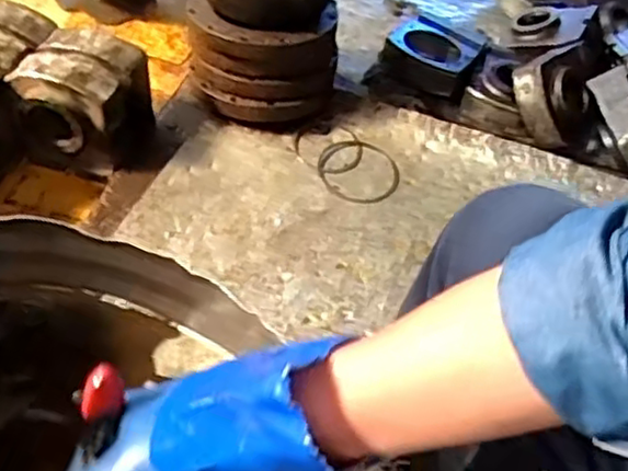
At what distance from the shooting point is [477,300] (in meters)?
0.38

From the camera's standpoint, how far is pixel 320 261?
1110 mm

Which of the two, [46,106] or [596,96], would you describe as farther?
[596,96]

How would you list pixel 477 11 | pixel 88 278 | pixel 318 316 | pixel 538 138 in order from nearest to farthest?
pixel 88 278 → pixel 318 316 → pixel 538 138 → pixel 477 11

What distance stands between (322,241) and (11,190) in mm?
474

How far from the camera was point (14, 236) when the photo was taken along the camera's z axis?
0.61 metres

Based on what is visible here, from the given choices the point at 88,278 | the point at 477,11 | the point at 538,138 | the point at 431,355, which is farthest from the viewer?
the point at 477,11

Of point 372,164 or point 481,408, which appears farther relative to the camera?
point 372,164

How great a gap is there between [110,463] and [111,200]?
0.68 meters

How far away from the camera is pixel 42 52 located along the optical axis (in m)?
1.12

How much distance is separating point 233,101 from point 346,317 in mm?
412

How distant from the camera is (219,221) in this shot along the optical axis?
1120 mm

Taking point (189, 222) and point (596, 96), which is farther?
point (596, 96)

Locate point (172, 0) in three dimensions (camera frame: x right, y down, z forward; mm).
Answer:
(-291, -488, 1519)

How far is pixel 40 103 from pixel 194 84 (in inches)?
10.33

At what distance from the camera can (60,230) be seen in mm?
603

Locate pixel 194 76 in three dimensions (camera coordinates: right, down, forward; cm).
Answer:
(-20.1, -27.1, 125.2)

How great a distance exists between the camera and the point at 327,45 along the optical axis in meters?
1.23

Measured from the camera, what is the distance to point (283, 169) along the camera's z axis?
3.933ft

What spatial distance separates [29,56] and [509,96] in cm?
80.3

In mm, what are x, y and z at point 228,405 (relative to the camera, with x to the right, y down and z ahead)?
(-46, 92, 418)

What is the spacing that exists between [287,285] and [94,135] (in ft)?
1.21

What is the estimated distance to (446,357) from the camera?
384 millimetres
